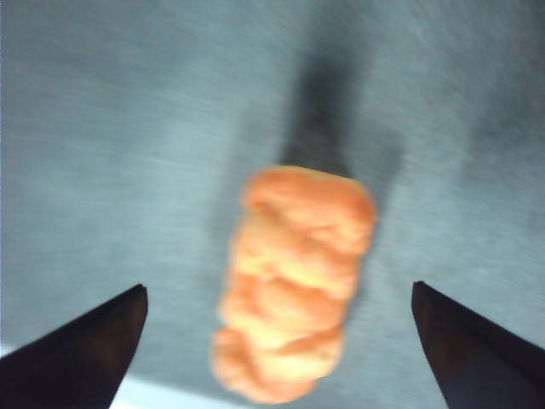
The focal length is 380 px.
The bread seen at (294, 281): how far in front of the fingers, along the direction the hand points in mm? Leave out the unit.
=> 23
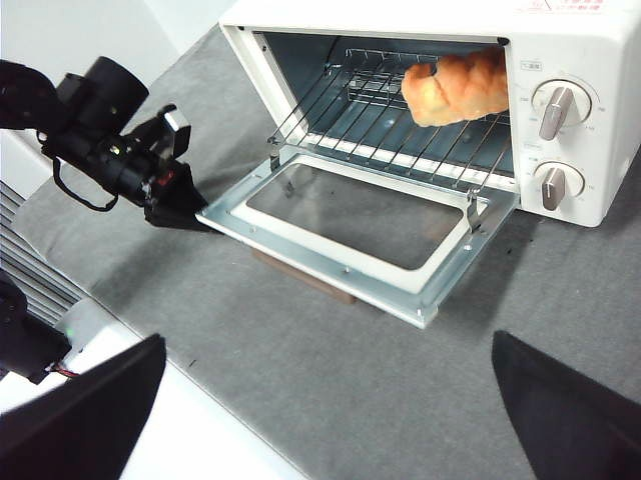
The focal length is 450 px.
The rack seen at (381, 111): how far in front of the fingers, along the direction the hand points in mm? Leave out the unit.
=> 421
